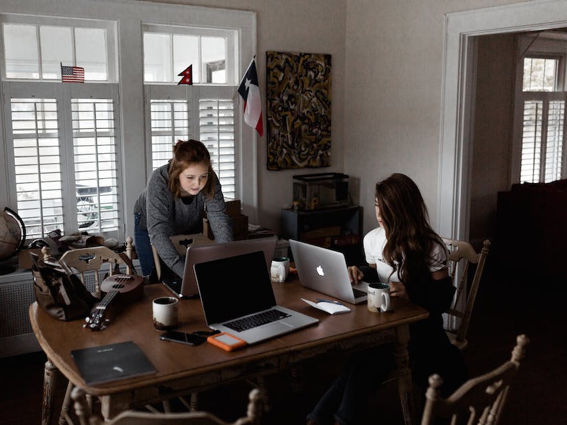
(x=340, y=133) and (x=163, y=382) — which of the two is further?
(x=340, y=133)

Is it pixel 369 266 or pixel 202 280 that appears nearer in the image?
pixel 202 280

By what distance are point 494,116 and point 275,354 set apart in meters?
5.15

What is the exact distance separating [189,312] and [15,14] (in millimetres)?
2491

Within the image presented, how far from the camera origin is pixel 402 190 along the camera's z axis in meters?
2.64

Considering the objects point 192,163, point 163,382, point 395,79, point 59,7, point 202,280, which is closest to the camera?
point 163,382

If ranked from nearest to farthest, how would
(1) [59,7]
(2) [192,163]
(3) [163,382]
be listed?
(3) [163,382]
(2) [192,163]
(1) [59,7]

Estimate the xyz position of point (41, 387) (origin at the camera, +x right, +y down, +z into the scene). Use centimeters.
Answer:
(-136, 99, 343)

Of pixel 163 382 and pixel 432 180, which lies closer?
pixel 163 382

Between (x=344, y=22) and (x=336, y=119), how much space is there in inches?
31.7

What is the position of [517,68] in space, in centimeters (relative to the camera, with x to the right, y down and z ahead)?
(252, -155, 659)

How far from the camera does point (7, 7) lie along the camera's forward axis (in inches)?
148

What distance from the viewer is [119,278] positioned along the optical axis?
108 inches

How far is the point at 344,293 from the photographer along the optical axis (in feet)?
8.61

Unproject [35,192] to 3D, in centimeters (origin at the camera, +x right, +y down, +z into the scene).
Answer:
(-164, -13, 403)

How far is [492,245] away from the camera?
648 centimetres

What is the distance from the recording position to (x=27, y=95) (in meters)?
3.91

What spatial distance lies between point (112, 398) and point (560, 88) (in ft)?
22.3

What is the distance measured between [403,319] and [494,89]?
15.5 ft

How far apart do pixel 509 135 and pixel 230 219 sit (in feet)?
14.7

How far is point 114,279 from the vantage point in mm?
2731

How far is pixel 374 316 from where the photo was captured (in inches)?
96.5

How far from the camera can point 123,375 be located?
189 centimetres
